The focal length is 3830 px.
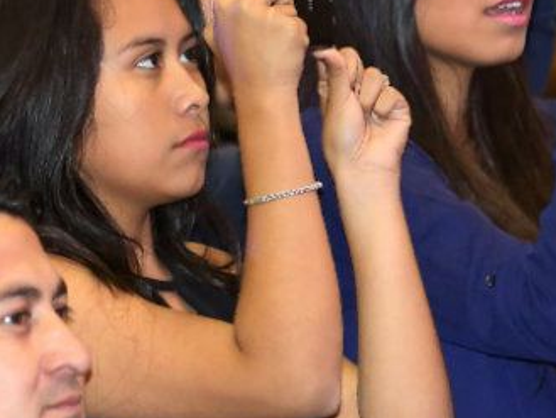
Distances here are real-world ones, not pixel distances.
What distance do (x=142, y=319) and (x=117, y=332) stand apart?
5 cm

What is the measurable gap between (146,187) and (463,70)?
27.7 inches

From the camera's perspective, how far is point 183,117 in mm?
4578

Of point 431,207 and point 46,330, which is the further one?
point 431,207

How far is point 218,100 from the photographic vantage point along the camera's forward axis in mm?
6676

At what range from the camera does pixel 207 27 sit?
5042mm

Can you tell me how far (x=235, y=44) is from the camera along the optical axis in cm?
444

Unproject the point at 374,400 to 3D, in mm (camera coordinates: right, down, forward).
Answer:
(113, 225, 4507)

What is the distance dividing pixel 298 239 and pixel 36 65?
14.9 inches

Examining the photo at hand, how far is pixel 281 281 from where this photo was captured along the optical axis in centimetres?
433

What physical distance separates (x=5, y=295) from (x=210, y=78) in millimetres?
1129

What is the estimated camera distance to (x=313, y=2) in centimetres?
460

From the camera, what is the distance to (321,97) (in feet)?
15.3

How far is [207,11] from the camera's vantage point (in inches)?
201

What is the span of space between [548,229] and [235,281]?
2.01 feet

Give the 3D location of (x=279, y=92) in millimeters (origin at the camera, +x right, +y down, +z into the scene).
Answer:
(2, -134, 4411)

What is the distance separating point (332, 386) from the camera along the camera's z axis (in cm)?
437

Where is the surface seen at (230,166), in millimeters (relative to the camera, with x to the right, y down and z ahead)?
(-69, -62, 5608)

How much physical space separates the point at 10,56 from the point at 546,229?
655 mm

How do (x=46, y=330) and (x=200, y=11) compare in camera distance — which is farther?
(x=200, y=11)

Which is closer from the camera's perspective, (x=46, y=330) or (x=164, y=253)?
(x=46, y=330)
